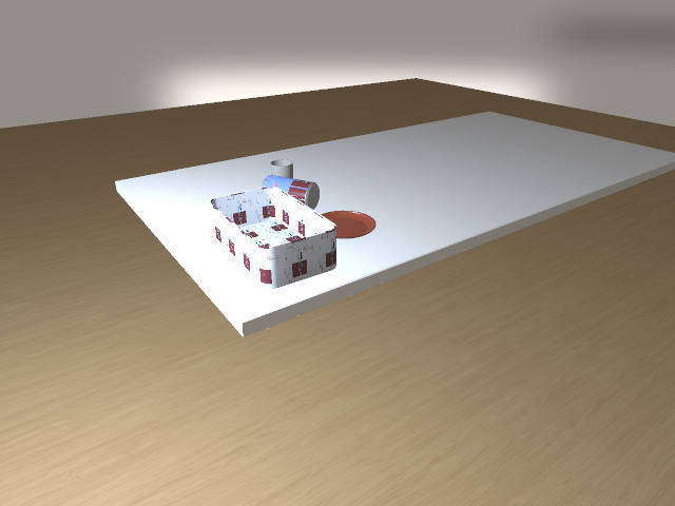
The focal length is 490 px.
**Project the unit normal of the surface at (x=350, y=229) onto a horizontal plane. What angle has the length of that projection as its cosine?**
90 degrees

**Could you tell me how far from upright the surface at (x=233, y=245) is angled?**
0 degrees

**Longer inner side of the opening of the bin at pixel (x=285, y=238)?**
249 mm

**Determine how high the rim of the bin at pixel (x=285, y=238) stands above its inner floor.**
76 mm

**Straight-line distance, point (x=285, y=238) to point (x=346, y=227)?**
136 mm

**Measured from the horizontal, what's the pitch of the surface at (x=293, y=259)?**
90 degrees

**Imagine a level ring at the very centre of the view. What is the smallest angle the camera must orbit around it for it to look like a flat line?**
28 degrees

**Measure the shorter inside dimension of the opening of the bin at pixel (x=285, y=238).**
145 mm

